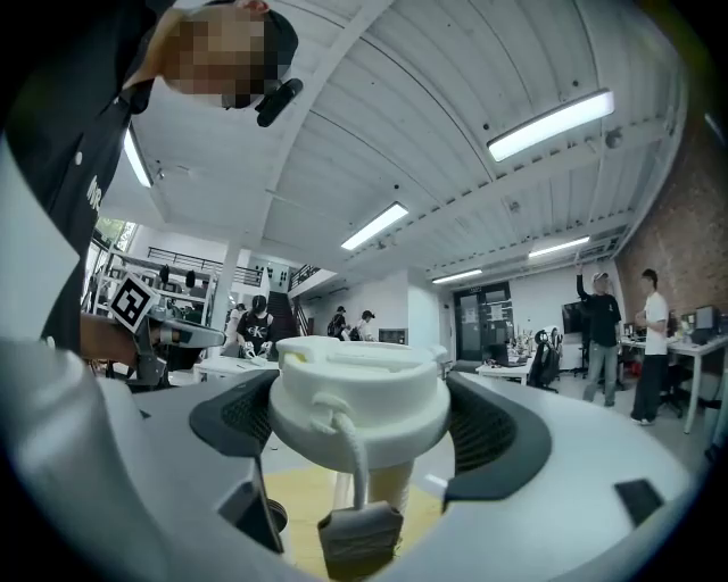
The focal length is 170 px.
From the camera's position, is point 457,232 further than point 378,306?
No

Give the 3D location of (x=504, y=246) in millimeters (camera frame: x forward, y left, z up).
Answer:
(2917, -2977, 875)

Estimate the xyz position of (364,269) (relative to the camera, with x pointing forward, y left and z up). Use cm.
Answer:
(460.0, -8.9, 49.0)

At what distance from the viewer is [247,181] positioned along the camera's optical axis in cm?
180.1

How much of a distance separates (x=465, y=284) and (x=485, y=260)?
5.019 ft

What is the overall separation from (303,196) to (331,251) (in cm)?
172.9

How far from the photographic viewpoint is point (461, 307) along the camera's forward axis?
4959 millimetres

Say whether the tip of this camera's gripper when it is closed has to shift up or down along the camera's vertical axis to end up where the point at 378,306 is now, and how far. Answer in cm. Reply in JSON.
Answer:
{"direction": "down", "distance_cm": 44.7}

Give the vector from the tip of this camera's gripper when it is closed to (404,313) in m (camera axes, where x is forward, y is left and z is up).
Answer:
(3.878, -1.030, -0.542)

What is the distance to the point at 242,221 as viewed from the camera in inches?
103.54

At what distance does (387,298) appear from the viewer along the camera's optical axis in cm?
448.7

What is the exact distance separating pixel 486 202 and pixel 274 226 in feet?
10.922

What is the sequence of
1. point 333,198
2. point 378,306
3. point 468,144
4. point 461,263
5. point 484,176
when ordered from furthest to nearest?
point 378,306
point 461,263
point 333,198
point 484,176
point 468,144

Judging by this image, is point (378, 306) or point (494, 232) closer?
point (494, 232)

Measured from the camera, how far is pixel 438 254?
358.3 cm

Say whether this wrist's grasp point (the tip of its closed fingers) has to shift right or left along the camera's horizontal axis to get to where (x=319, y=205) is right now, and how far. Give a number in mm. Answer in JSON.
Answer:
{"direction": "left", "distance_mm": 607}

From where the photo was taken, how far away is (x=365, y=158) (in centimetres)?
158.1

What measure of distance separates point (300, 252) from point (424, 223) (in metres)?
2.616

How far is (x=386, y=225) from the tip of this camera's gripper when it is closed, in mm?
2153

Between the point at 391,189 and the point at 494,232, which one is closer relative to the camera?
the point at 391,189

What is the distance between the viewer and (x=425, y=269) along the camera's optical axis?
4.523 metres

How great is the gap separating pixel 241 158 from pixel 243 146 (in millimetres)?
195

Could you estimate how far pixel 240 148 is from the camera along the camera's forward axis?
132.7 cm

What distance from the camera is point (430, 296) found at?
4563 millimetres

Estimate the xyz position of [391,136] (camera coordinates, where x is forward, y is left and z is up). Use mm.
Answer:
(1319, -293, 1448)

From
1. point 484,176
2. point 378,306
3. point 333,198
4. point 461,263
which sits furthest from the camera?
point 378,306

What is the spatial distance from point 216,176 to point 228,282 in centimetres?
187.6
